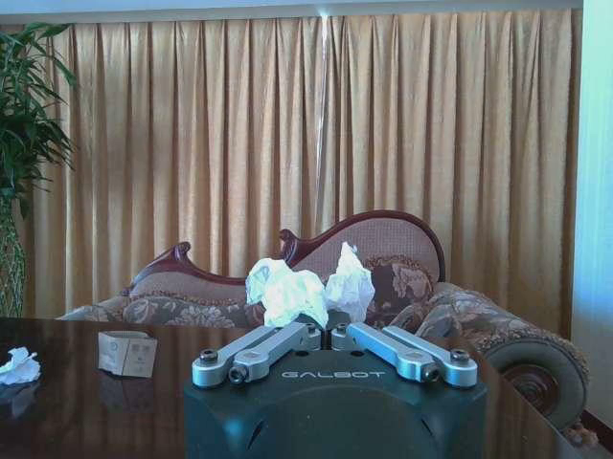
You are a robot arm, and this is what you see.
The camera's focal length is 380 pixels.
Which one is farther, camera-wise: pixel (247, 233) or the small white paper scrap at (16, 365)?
Pixel (247, 233).
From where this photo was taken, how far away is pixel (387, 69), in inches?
97.3 inches.
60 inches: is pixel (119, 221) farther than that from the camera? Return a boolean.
True
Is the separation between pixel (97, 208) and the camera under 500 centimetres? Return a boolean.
True
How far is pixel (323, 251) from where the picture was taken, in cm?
195.4 centimetres.
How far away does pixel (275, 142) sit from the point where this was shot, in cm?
250.9 centimetres.
